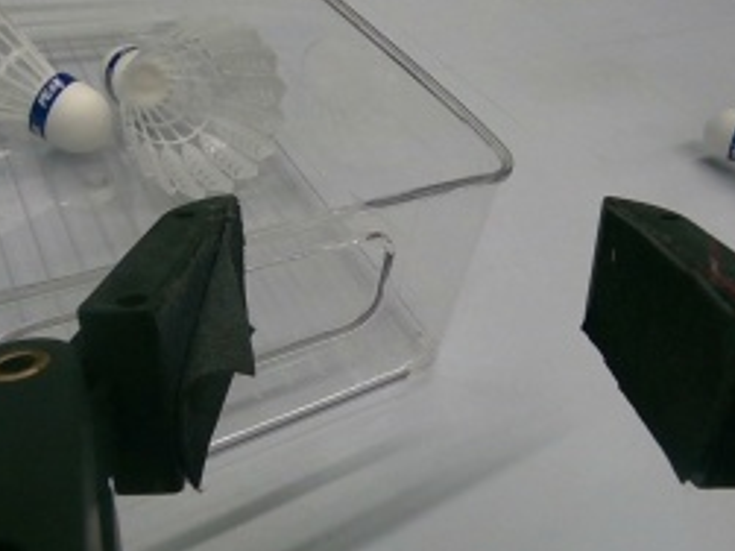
How far back from the lens is point [39, 150]?
[a] 12.5 centimeters [b] 25.2 centimeters
[b]
Could you tell me how far apart point [332, 473] and point [625, 341] really are?
[a] 9.9 centimeters [b] 21.4 centimeters [c] 46.0 centimeters
[a]
Point [382, 549] and point [508, 77]: how much farther off is the second one?
[a] 21.5 centimeters [b] 14.4 centimeters
[a]
